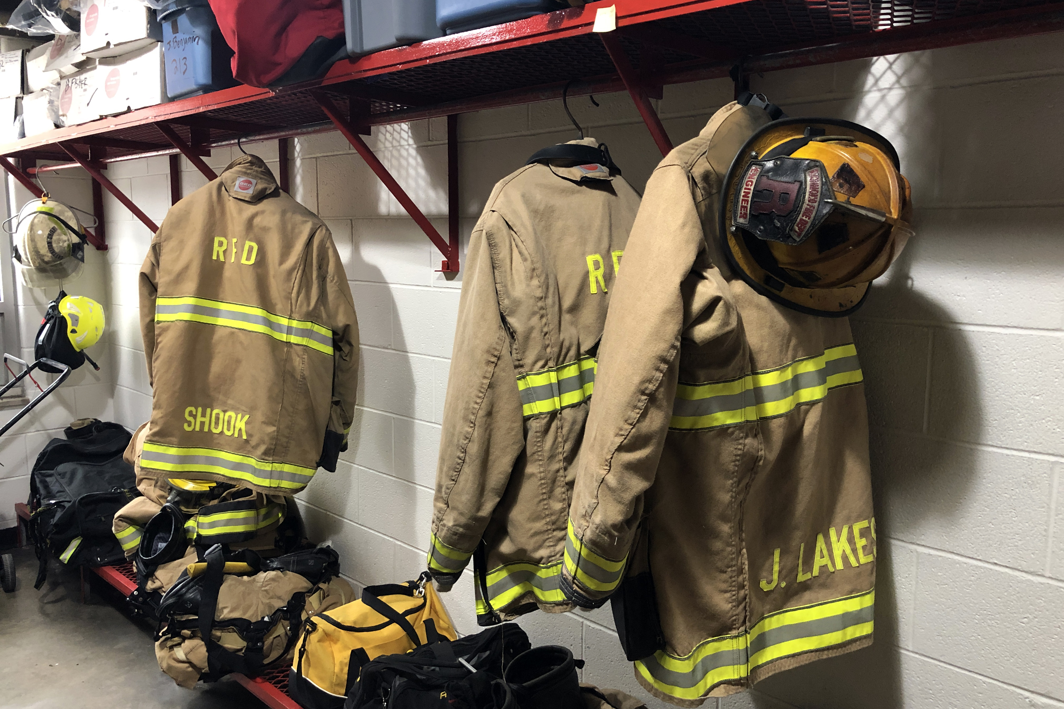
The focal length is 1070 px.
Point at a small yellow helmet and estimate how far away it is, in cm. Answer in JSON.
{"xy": [814, 214], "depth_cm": 138.3}
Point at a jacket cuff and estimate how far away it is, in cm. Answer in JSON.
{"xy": [588, 573], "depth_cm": 145.0}
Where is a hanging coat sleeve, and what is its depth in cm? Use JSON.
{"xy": [639, 379], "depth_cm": 139.5}
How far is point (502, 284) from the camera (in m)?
1.67
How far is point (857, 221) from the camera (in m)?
1.42
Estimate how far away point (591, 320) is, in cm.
171.4
